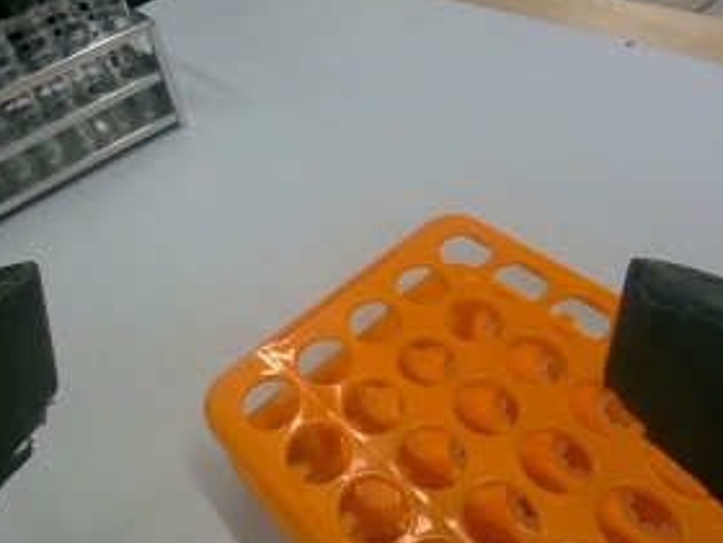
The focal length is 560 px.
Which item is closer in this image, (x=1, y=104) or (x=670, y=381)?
(x=670, y=381)

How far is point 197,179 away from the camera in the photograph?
0.332m

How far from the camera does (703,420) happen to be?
0.075 meters

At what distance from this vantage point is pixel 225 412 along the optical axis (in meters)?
0.168

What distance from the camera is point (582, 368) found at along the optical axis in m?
0.173

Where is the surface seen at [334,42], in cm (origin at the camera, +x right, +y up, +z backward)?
(-2.2, 17.6, -43.7)

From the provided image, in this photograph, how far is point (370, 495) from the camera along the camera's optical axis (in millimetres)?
151

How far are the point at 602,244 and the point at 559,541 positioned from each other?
0.545 ft

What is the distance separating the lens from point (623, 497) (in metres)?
0.148

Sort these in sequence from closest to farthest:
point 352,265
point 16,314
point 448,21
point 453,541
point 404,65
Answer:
point 16,314
point 453,541
point 352,265
point 404,65
point 448,21

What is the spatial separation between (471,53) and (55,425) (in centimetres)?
34.9

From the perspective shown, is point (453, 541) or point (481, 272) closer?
point (453, 541)

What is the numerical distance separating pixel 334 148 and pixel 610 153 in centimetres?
15.0

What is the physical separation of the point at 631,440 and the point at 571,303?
52 millimetres

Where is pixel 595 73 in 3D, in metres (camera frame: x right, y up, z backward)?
(0.143, 0.123, -0.372)

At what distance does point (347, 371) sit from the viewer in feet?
0.584

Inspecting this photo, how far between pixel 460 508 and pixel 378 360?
5.0 centimetres

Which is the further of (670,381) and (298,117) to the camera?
(298,117)

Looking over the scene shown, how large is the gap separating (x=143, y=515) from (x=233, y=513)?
0.034 meters

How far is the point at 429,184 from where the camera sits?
1.023ft

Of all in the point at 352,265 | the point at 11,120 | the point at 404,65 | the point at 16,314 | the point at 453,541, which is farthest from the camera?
the point at 404,65

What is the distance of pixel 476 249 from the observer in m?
0.220

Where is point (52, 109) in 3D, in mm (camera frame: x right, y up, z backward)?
(-185, 97, -317)
